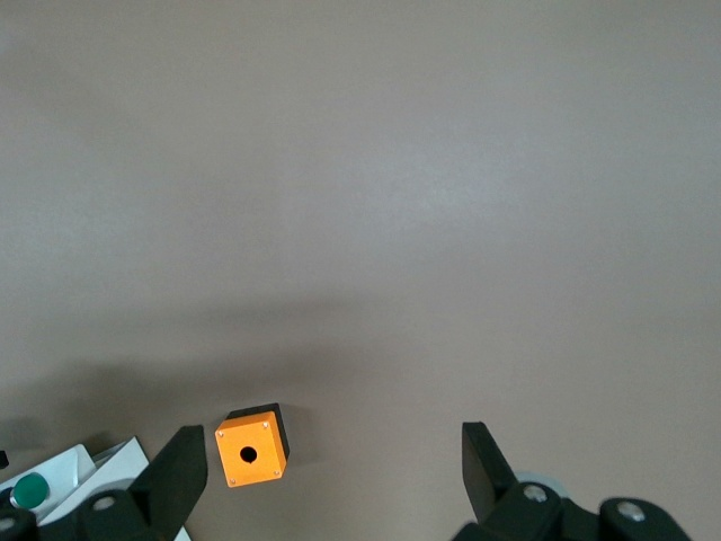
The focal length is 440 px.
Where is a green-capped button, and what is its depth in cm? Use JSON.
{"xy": [30, 490], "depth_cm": 46.9}
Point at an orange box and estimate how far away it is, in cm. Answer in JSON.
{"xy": [251, 438], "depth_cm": 55.0}
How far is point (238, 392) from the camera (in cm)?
61.0
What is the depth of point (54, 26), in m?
0.57
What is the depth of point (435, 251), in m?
0.59
